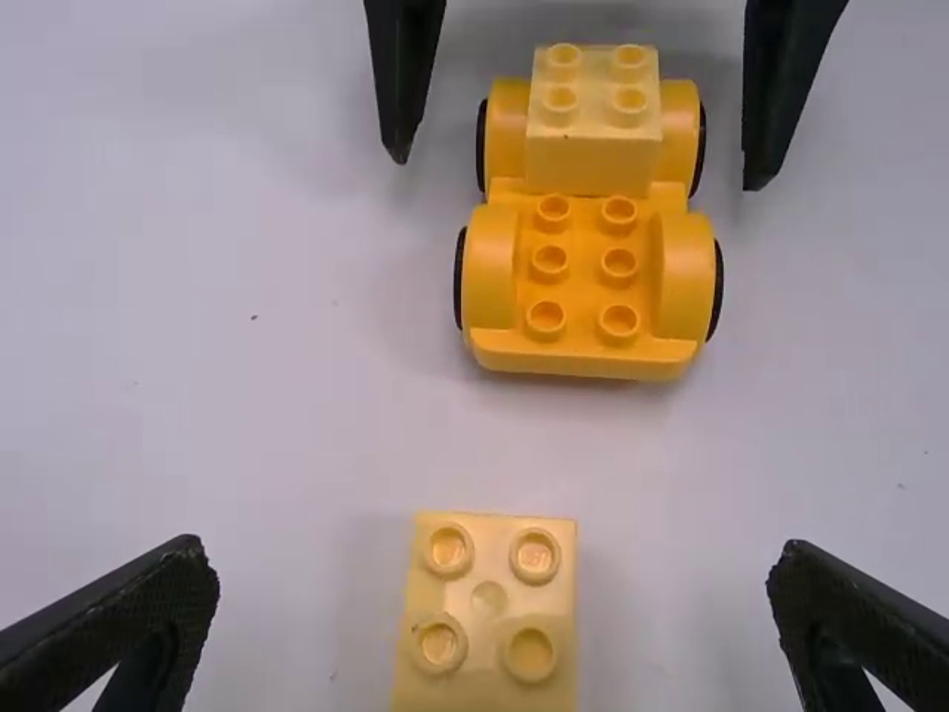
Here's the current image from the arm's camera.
Report the yellow block at 490,629's offset above or below the gripper's aim line in the tool frame. Answer in a sentence. -> The vertical component of the yellow block at 490,629's offset from the gripper axis, in the wrist image, is 0.6 in down.
